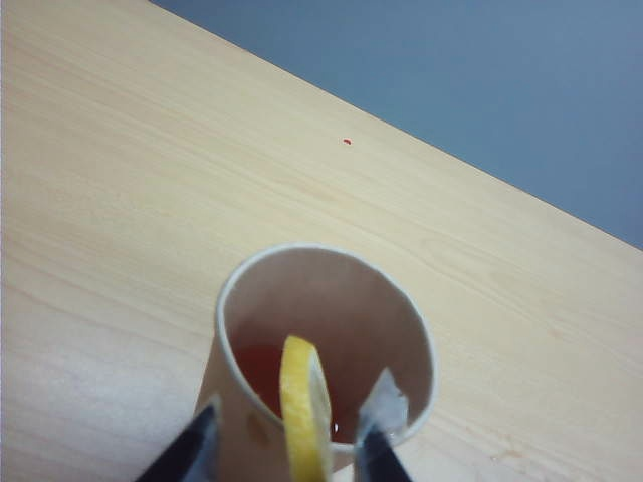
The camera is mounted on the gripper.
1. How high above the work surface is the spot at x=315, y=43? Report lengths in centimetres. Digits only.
4.0
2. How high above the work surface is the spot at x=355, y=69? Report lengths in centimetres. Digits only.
3.7
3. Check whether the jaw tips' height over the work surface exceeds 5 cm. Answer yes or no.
yes
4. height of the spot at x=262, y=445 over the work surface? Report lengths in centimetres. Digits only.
7.6
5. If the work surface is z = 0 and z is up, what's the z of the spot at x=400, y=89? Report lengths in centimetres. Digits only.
4.0
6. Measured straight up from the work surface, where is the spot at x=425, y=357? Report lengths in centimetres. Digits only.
9.1
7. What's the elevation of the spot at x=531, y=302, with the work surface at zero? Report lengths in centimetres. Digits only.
0.0
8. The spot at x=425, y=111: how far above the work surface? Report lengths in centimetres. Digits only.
3.1
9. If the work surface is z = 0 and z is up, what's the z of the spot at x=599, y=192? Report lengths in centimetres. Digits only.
4.0
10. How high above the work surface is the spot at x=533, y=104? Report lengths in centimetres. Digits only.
8.9
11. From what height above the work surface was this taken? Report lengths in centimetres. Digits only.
19.9
